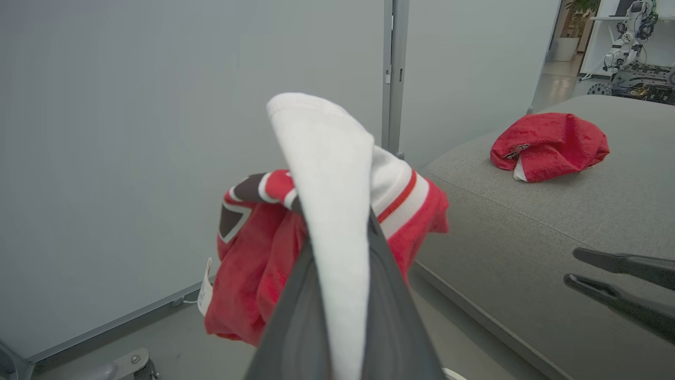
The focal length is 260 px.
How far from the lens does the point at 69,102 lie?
37.5 centimetres

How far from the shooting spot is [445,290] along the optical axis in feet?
1.868

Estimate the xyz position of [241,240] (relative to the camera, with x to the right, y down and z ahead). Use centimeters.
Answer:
(-4.1, 2.5, 10.9)

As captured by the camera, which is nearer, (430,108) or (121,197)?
(121,197)

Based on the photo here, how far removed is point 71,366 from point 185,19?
2.502 ft

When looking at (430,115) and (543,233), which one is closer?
(543,233)

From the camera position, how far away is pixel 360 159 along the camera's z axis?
0.309ft

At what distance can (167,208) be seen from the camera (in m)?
0.525

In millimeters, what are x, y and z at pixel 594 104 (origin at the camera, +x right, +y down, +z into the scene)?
(892, -266, 859)

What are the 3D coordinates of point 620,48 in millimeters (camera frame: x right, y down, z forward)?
(2227, -1048, 1887)

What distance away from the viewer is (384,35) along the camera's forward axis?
2.175 feet

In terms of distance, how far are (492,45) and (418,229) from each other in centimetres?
110.6

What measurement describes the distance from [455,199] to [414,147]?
0.448 meters

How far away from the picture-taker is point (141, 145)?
0.456 m

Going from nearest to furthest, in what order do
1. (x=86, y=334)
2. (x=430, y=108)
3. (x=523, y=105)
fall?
(x=86, y=334), (x=430, y=108), (x=523, y=105)

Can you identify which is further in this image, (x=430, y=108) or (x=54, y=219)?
(x=430, y=108)

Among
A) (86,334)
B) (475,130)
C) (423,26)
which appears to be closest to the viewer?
(86,334)

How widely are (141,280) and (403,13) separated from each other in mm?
901

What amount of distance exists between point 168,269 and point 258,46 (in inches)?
20.76

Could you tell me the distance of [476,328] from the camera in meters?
0.575

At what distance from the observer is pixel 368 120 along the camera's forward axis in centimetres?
74.1

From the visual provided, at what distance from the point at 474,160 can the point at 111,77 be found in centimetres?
67.3

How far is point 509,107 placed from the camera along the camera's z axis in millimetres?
1186
